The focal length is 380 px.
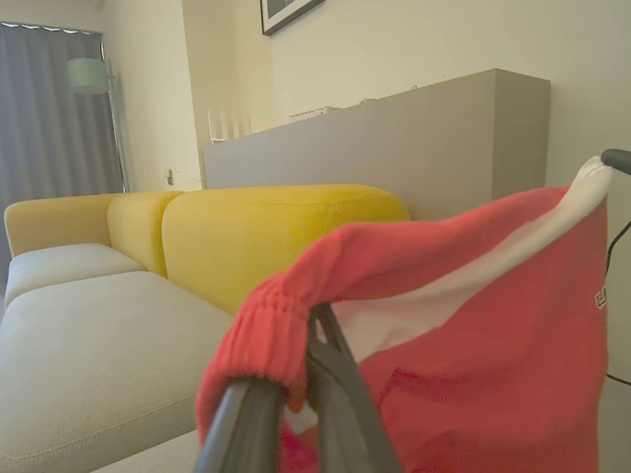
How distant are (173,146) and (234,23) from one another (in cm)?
74.9

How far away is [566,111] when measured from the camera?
0.913 metres

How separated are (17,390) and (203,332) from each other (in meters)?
0.374

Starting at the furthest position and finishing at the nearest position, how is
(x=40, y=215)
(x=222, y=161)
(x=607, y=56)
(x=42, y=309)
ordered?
(x=40, y=215), (x=222, y=161), (x=42, y=309), (x=607, y=56)

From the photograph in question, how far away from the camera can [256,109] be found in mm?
1977

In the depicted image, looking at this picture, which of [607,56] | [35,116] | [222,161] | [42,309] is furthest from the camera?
[35,116]

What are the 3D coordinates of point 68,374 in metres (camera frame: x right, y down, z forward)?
(-0.474, 0.264, 0.668)

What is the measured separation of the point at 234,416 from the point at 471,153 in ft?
2.827

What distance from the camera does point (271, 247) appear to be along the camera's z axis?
0.888 m

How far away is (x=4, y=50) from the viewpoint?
2.897 meters

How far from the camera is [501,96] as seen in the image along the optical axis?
78.5cm

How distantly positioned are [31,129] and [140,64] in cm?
132.5

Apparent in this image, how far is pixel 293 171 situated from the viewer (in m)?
1.347

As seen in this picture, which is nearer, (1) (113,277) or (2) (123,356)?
(2) (123,356)

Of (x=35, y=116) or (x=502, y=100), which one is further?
(x=35, y=116)

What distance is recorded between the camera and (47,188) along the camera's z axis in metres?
3.113

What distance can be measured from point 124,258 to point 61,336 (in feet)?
3.762

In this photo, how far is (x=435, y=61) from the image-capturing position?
116.0 centimetres

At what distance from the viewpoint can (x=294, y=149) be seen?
1322 mm

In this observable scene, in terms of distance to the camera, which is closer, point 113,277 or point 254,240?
point 254,240

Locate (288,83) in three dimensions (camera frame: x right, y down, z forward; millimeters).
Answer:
(-123, -693, 1739)

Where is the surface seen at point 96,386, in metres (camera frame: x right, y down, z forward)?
(-0.392, 0.268, 0.625)

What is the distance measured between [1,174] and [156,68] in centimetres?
180.4
